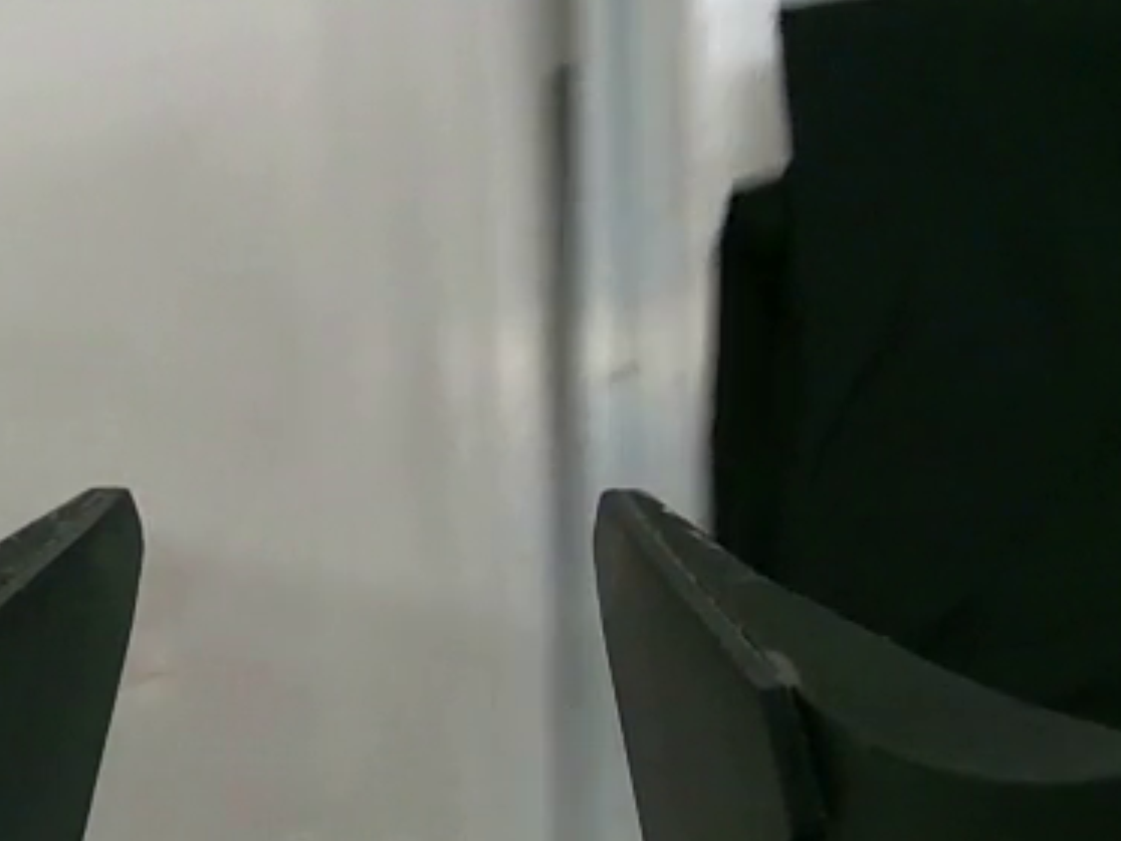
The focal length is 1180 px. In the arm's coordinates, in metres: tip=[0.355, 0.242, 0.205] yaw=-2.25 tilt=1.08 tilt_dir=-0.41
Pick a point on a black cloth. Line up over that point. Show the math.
Black cloth: at (1053, 372)
Going straight down, the gripper lands at: (710, 531)
Gap right in the picture ≈ 0.086 m
Gap up in the picture ≈ 0.037 m
Picture right, in the arm's axes = (cos(yaw), sin(yaw)) = (cos(-2.25), sin(-2.25)) = (-0.628, -0.778)
Picture up, in the arm's axes = (-sin(yaw), cos(yaw)) = (0.778, -0.628)
Move = gap right · picture right + gap up · picture up = 0.086 · (-0.628, -0.778) + 0.037 · (0.778, -0.628) = (-0.025, -0.090) m
Target = tip + move = (0.355, 0.242) + (-0.025, -0.090) = (0.330, 0.152) m
Length of the move = √((-0.025)² + (-0.090)²) = 0.093 m
Lined up before moving (within 0.02 m)? 0.093 ≥ 0.02, so no
